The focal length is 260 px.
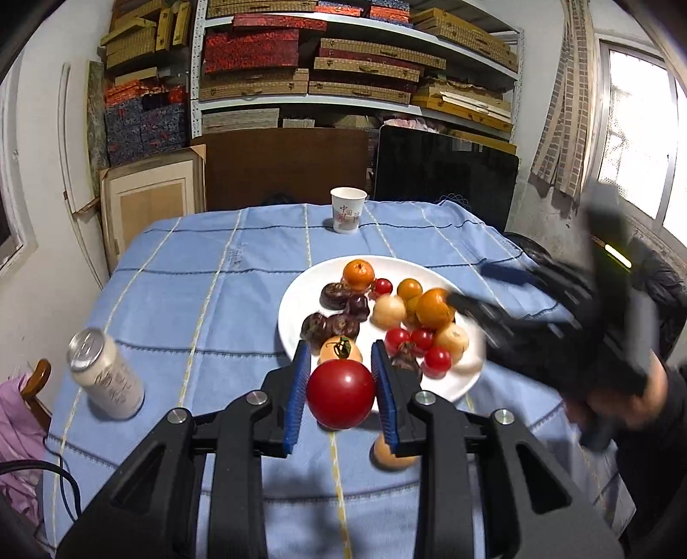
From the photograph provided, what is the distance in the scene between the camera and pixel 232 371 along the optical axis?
264 millimetres

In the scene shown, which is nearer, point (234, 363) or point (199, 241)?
point (234, 363)

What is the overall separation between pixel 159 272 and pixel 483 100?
177.2cm

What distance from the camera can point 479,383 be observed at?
0.27 m

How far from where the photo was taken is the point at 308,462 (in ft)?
0.64

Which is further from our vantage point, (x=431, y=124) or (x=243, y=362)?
(x=431, y=124)

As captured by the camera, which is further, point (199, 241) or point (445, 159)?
point (445, 159)

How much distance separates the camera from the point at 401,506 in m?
0.16

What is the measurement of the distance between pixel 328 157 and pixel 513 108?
1390mm

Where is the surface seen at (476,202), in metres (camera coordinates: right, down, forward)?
(0.835, -0.492, 1.407)

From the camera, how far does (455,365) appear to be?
28.0 centimetres

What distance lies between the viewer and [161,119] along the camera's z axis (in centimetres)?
94.2

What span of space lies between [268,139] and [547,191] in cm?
165.5

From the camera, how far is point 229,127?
106.0 centimetres

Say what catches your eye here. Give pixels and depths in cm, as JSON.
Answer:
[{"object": "red tomato", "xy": [341, 394], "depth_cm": 9.5}, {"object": "worktop", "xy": [180, 301], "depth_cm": 33.8}, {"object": "white plate", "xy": [296, 301], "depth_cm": 32.1}]

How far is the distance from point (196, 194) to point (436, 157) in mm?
1235

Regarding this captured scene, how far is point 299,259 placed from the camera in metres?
0.45

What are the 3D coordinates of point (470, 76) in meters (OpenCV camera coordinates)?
(0.879, -1.392, 1.201)
